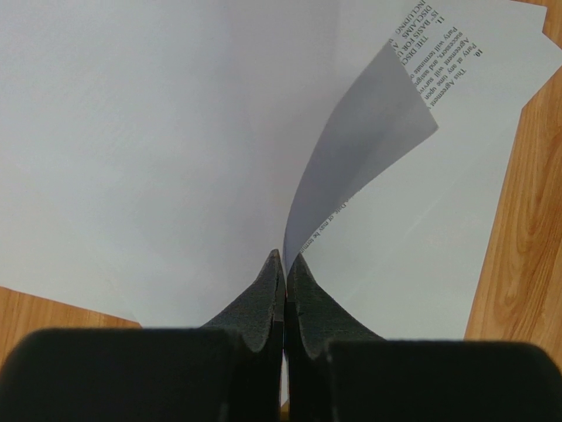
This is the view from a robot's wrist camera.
Prompt: The spot at pixel (35,128) — depth?
(a) 0.218 m (b) 0.844 m (c) 1.663 m (d) 0.429 m
Response: a

Prompt: what is distance of the spot at pixel (258,38) to the camera
(a) 0.749 m (b) 0.390 m (c) 0.203 m (d) 1.438 m
Response: c

Prompt: Distance between the spot at pixel (370,278) and the spot at pixel (258,38) please
(a) 0.309 m (b) 0.141 m (c) 0.677 m (d) 1.481 m
Response: b

Prompt: If I'm looking through this camera, how far away is the spot at pixel (204,69)?
(a) 0.139 m (b) 0.207 m (c) 0.062 m (d) 0.093 m
Response: b

